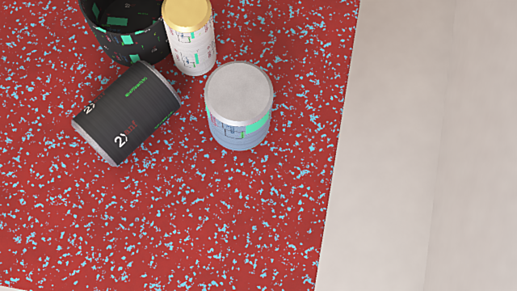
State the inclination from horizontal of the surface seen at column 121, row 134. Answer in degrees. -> 41°
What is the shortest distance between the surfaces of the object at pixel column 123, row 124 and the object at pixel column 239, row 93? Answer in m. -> 0.032 meters
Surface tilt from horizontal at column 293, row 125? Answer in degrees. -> 0°
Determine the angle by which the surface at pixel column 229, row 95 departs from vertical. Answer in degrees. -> 90°
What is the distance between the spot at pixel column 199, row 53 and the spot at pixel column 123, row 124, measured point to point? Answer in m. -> 0.117 meters
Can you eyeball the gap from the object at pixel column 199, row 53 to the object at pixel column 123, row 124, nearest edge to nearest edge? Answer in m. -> 0.032 meters
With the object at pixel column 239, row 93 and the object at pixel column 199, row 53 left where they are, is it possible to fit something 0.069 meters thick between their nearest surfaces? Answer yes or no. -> No
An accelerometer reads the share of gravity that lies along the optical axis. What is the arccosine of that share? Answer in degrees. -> 15°
